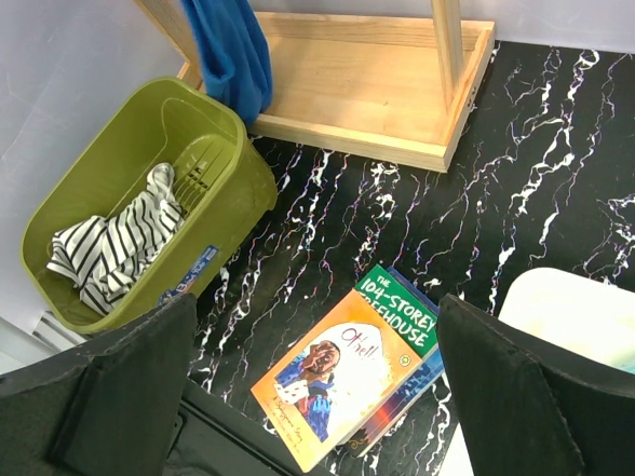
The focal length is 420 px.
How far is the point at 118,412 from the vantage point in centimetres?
9.1

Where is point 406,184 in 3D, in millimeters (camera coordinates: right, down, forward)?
(138, -83, 656)

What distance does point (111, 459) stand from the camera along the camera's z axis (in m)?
0.088

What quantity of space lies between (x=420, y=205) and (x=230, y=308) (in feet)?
1.121

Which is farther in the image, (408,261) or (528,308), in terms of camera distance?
(408,261)

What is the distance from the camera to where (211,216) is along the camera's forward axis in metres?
0.588

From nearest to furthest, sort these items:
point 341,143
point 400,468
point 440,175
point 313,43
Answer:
point 400,468
point 440,175
point 341,143
point 313,43

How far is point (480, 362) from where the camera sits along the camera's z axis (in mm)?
106

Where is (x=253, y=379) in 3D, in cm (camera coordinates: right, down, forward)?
(-9.7, 21.3, 63.0)

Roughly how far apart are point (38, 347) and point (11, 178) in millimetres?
365

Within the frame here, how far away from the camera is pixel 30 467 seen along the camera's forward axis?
0.064m

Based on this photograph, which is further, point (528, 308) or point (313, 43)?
point (313, 43)

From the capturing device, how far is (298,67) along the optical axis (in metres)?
0.814

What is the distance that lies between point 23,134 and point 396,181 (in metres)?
0.623

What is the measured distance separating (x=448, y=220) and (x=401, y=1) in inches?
15.06

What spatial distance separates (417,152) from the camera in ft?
2.005

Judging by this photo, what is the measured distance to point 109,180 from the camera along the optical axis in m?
0.741

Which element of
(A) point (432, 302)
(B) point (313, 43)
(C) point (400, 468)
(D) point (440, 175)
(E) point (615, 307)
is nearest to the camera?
(E) point (615, 307)

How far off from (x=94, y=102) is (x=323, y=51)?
1.438 feet

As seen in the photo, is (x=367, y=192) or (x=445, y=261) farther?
(x=367, y=192)

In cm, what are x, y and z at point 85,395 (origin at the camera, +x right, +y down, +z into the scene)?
(-4.4, 3.0, 7.9)

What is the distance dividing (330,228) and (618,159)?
40.7 centimetres

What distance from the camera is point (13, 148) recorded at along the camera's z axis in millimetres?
697
